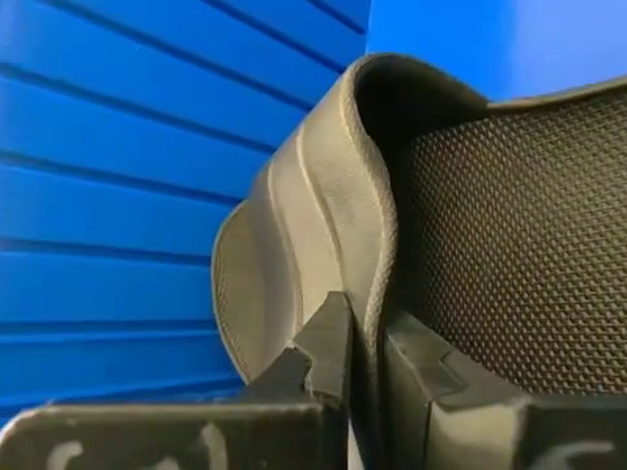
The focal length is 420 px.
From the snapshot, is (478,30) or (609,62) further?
(478,30)

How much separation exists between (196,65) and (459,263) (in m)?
0.15

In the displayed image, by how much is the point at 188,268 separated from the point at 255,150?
68 millimetres

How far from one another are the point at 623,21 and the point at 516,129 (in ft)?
0.27

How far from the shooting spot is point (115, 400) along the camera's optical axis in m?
0.18

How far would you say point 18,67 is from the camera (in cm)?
15.4

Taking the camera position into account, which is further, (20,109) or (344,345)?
(20,109)

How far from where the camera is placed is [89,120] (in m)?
0.17

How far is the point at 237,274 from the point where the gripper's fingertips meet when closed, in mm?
84

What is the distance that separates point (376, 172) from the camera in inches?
3.78

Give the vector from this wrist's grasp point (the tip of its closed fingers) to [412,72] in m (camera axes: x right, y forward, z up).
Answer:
(0.017, 0.012, 0.067)

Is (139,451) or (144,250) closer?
(139,451)

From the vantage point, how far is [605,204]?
0.391 ft

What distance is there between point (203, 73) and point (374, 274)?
149 mm

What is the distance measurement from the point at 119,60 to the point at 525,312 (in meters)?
0.18

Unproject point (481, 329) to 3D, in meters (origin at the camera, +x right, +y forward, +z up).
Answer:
(0.051, 0.128, -0.029)

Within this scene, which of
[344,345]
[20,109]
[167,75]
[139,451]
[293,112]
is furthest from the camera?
[293,112]

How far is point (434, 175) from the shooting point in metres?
0.14

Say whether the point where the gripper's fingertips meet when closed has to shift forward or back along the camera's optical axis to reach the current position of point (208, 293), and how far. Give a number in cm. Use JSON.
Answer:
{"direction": "forward", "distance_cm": 9.4}

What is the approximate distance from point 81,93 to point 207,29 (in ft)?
0.22

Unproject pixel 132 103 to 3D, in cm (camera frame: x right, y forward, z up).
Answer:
(-7.6, 17.9, 5.5)

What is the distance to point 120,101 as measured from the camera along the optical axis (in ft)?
0.58

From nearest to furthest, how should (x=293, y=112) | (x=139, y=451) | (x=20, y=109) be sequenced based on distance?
(x=139, y=451) < (x=20, y=109) < (x=293, y=112)

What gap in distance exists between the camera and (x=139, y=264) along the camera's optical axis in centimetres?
18.2

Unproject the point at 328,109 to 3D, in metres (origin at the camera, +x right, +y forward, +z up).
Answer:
(0.004, 0.108, 0.032)

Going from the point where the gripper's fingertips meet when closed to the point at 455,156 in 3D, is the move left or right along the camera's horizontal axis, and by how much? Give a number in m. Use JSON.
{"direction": "right", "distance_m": 0.037}

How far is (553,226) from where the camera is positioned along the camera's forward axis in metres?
0.12
